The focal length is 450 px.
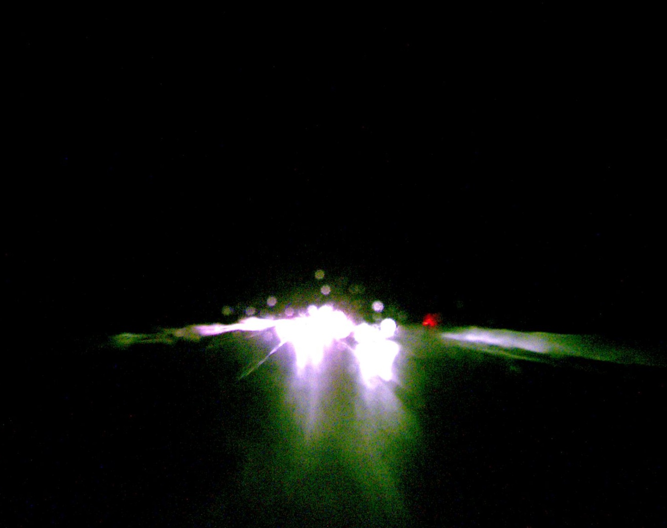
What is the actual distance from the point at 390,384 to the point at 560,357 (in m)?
5.72

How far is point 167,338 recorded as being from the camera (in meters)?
27.5

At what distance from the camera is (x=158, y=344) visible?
85.8ft

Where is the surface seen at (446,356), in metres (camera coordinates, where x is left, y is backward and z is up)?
(-4.28, -17.05, -3.49)

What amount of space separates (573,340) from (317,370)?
23.4ft

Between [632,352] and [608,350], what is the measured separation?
869 mm

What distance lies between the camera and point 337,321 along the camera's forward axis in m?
75.1

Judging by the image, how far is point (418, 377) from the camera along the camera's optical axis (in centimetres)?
1165

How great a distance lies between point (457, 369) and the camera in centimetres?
1297

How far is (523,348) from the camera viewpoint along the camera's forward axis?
15271mm

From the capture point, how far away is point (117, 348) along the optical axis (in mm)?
20124

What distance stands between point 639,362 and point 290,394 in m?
7.56

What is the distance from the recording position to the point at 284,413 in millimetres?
7608

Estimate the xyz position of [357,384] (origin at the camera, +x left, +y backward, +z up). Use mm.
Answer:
(-588, -10650, -2879)

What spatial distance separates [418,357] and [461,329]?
18.6ft

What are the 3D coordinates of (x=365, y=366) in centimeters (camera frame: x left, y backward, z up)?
(-105, -1446, -331)

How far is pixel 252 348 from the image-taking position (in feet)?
78.1

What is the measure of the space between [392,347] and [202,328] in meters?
19.6
